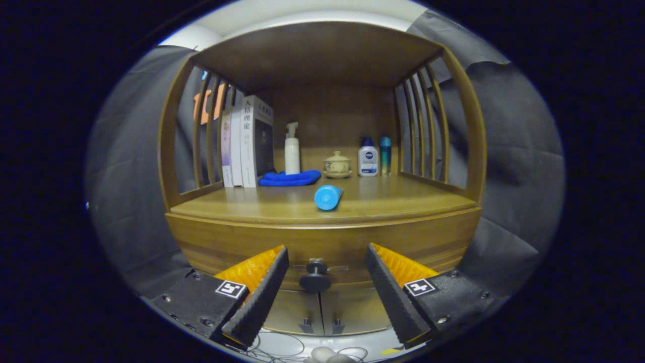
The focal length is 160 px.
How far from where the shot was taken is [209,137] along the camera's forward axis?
0.303 metres

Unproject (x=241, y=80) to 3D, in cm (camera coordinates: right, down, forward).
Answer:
(-26.0, -36.2, 33.6)

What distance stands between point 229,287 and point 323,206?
0.153 meters

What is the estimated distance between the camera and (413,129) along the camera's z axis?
383 millimetres

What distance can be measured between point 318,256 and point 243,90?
598 mm

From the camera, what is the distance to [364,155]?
477 mm

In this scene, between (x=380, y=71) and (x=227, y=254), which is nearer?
(x=227, y=254)

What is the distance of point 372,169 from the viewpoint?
48.7 centimetres

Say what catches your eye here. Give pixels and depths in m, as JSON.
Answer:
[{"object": "lidded teacup", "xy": [337, 164], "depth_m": 0.443}, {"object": "wooden cabinet", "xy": [322, 242], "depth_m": 0.176}]

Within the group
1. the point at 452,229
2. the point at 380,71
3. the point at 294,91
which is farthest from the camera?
the point at 294,91

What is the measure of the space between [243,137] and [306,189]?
0.699 ft

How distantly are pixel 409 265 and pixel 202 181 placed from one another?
1.323 feet

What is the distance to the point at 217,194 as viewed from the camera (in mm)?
292

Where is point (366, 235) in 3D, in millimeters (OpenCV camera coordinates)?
(45, 68, 175)

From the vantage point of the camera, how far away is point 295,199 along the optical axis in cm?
26.6

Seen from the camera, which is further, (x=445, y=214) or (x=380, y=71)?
(x=380, y=71)

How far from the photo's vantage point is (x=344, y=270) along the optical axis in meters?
0.185

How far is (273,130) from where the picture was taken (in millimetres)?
488
